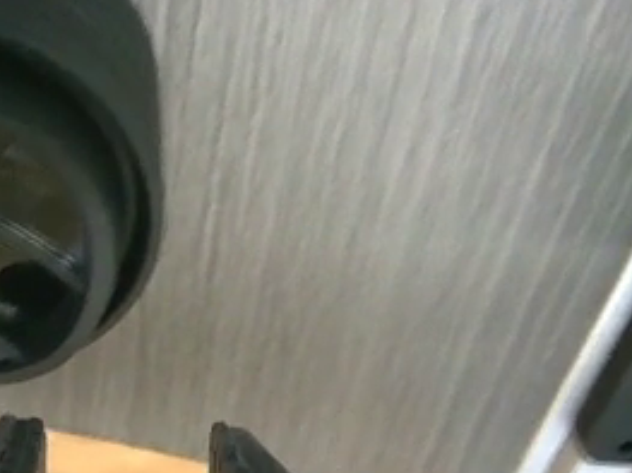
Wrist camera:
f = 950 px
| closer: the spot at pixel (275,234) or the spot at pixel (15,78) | the spot at pixel (15,78) |
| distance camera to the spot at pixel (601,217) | 10.8 inches |
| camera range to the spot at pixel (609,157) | 10.4 inches |
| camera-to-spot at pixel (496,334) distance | 11.6 inches |
